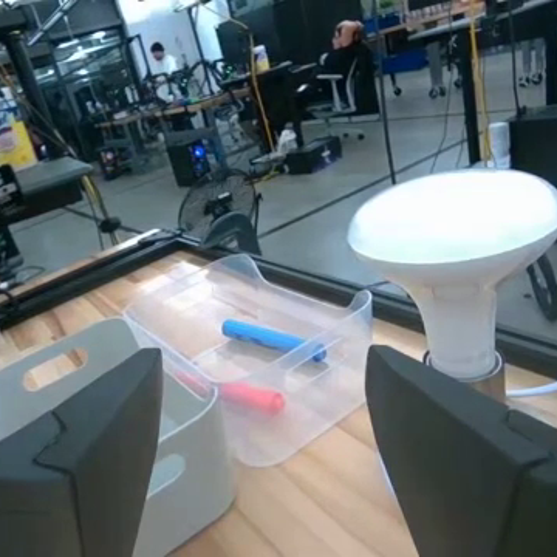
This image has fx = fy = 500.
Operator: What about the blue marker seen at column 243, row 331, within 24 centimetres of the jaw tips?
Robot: No.
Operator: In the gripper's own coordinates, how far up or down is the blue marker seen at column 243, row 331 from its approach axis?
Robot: 16.4 centimetres down.
